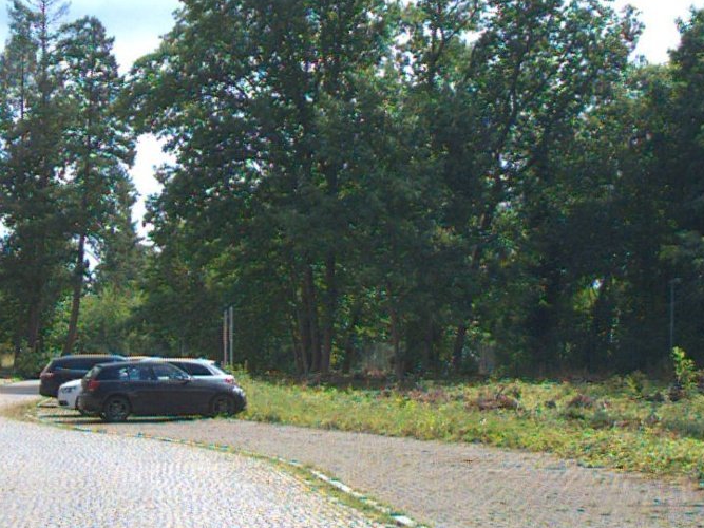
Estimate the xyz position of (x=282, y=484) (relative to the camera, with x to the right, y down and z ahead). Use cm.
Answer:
(-90, 272, 2210)

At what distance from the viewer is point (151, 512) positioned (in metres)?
17.2

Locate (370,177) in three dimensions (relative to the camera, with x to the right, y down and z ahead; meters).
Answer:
(0.82, -3.74, 78.94)

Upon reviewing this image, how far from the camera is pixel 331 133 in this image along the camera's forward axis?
7859cm

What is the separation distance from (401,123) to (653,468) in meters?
55.4

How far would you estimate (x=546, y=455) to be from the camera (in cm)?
2857

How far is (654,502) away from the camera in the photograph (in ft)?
64.2

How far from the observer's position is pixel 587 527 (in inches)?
652

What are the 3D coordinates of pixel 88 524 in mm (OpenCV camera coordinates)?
(-2465, 2320, 15736)

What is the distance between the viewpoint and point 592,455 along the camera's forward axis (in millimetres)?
27359

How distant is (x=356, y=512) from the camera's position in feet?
60.6

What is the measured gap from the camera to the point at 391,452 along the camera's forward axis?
29485 mm

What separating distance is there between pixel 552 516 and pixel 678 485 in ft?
15.9

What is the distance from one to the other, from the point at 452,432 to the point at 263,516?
16.7m

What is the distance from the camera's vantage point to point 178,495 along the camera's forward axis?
1940 centimetres
